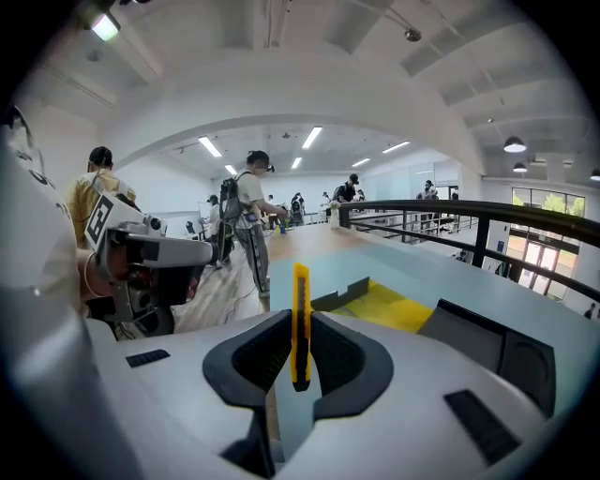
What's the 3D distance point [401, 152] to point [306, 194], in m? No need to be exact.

Going straight from point [401, 152] to point [306, 194] covers 3.7 metres.

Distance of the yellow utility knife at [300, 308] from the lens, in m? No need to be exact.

Judging by eye, the yellow utility knife at [300, 308] is 0.1 metres from the camera.

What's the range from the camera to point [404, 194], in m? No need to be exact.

The distance between the camera and point [404, 194] comes out to 4.1 metres.

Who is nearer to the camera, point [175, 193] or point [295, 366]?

Of point [175, 193] and point [295, 366], the lower depth value goes to point [295, 366].

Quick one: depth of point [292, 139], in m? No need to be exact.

The camera sees point [292, 139] at a depth of 3.7 metres.

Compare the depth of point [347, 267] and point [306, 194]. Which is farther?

Of point [347, 267] and point [306, 194], the one farther from the camera is point [306, 194].

